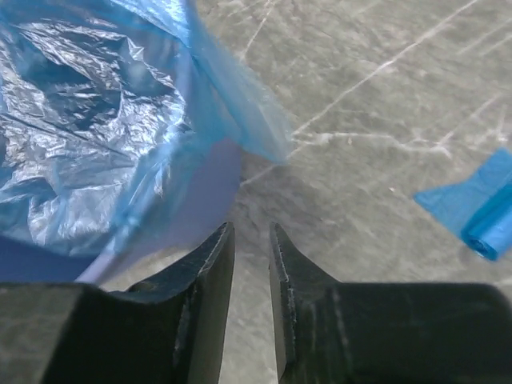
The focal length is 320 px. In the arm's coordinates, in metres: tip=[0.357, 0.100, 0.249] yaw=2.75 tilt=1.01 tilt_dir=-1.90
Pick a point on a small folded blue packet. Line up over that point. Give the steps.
Small folded blue packet: at (480, 212)
Spot straight below the gripper: (279, 231)
Gap right in the picture: about 0.234 m
Gap up in the picture: about 0.022 m
Picture right, in the arm's axes = (cos(yaw), sin(yaw)) = (cos(2.75), sin(2.75)) = (-0.924, 0.382)
Picture up, in the arm's axes = (-sin(yaw), cos(yaw)) = (-0.382, -0.924)
Move = gap right * picture right + gap up * picture up = 0.234 * (-0.924, 0.382) + 0.022 * (-0.382, -0.924) = (-0.225, 0.069) m
Goal = tip + move = (0.357, 0.100) + (-0.225, 0.069) = (0.132, 0.169) m
Distance to move = sqrt((-0.225)^2 + 0.069^2) = 0.235 m
Lined up to begin with (within 0.02 m)? 0.235 >= 0.02, so no
